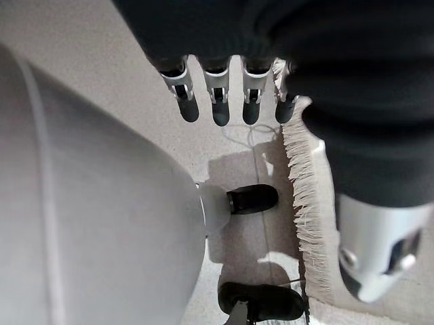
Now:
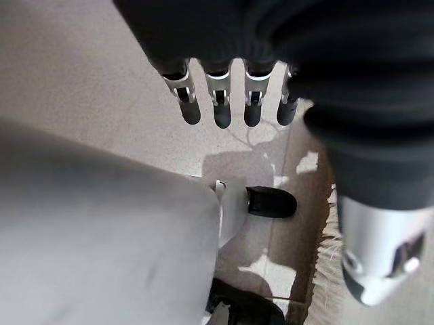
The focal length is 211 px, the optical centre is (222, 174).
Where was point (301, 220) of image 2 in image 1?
[286, 205]
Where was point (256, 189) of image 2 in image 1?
[237, 190]
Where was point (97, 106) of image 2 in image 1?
hidden
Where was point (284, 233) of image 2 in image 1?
[275, 221]
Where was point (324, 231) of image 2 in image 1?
[294, 205]
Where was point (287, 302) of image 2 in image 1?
[298, 283]
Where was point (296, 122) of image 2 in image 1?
hidden
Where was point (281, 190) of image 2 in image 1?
[259, 184]
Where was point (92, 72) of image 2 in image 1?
hidden
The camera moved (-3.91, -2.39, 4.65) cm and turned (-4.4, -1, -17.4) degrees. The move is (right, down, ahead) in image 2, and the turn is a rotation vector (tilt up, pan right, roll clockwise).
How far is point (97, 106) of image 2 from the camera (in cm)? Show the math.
Same point in image 1: hidden, so can't triangulate
Depth ≈ 59.1 cm
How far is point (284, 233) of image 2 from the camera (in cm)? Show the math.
Same point in image 1: (275, 221)
Lens distortion: small
Corrected for the turn = (275, 221) rotated by (4.4, 1, 17.4) degrees = (264, 219)
Disparity in x = 264 - 284 = -20 px
Pixels from centre = 264 - 222 = 42 px
Depth = (focal length × move right - pixels from centre × move ahead) / disparity = (211 × (-3.91) - 42 × 4.65) / (-20) = (-825.01 - 195.3) / (-20) = -1020.31 / (-20) = 51.0 cm
